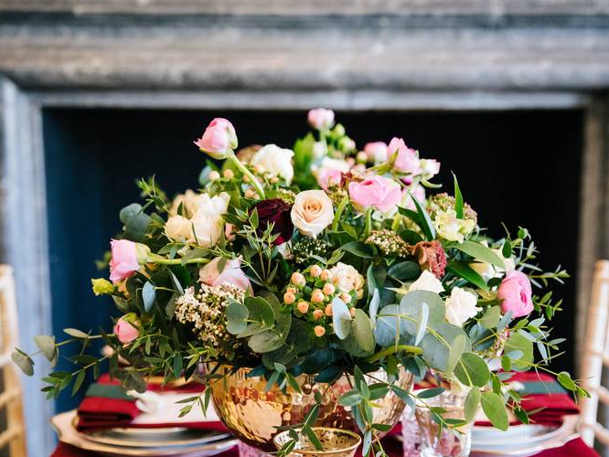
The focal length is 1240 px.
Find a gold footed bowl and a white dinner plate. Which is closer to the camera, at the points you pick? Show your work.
Gold footed bowl: at (293, 409), depth: about 151.5 cm
White dinner plate: at (137, 452), depth: about 175.0 cm
Comparison: 151.5 < 175.0
Answer: gold footed bowl
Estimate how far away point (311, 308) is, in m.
1.41
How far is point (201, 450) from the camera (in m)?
1.76
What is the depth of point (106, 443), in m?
1.78
